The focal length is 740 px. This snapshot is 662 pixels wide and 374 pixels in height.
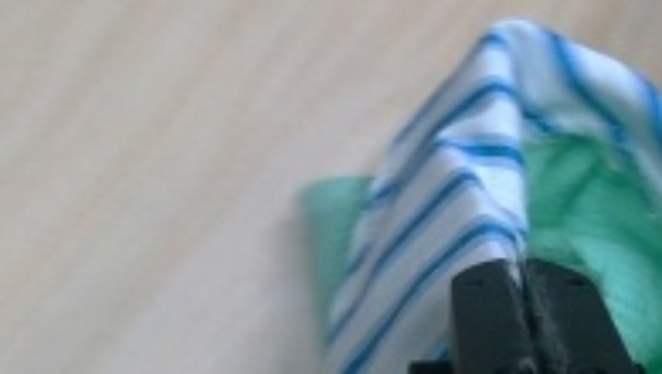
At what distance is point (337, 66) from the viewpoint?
260mm

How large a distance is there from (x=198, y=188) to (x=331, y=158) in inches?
1.61

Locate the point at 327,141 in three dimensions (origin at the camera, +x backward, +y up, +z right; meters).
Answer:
(-0.242, 0.014, 0.000)

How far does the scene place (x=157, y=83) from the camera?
0.845ft

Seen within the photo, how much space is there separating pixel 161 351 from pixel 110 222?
4.5 centimetres

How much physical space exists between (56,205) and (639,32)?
20.5 cm

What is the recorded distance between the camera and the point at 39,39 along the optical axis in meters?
0.27

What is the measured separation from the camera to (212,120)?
0.814 feet

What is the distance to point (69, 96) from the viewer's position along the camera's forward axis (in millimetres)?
256

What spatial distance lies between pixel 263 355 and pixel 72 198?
0.08m

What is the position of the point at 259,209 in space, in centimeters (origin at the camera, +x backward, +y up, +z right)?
(-22.8, -0.7, -2.0)

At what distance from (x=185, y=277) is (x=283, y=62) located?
8.5 cm

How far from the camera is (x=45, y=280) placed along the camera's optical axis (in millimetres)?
218

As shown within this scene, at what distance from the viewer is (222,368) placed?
199mm

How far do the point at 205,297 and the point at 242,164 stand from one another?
0.151ft

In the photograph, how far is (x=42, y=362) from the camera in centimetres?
20.4

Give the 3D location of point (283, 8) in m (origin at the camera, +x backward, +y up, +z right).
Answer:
(-0.276, 0.062, -0.015)

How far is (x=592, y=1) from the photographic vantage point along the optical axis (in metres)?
0.27
